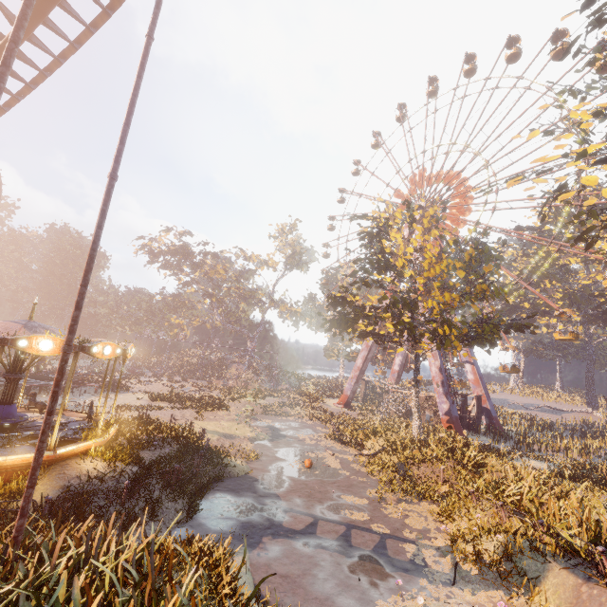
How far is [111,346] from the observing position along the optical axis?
12.0m

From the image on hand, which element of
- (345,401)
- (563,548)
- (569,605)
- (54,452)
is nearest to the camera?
(569,605)

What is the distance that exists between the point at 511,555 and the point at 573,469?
48.2 ft

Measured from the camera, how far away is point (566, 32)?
31094 mm

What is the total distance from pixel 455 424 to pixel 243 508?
78.0 feet

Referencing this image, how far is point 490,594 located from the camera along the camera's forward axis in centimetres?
838

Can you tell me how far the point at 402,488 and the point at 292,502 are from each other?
19.4 ft

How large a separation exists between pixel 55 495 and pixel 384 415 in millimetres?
30811

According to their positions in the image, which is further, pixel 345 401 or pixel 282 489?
pixel 345 401

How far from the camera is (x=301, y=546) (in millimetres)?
9812

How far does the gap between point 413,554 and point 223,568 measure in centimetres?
743

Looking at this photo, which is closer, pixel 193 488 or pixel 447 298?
pixel 193 488

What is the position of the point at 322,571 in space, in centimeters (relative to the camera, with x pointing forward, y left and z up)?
(879, -56, -776)

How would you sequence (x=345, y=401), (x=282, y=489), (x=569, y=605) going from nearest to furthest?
(x=569, y=605)
(x=282, y=489)
(x=345, y=401)

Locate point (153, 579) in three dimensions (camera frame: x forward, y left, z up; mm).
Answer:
(4727, 2341, -4306)

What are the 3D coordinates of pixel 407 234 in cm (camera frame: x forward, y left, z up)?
(4025, -1377, 912)

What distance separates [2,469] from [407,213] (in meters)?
24.8

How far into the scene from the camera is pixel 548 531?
875 cm

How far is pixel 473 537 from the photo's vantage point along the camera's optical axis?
10.0 m

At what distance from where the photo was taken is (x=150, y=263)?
181ft

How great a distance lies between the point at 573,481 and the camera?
18.4 metres

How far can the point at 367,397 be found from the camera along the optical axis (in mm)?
40062

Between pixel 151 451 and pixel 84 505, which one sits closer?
pixel 84 505
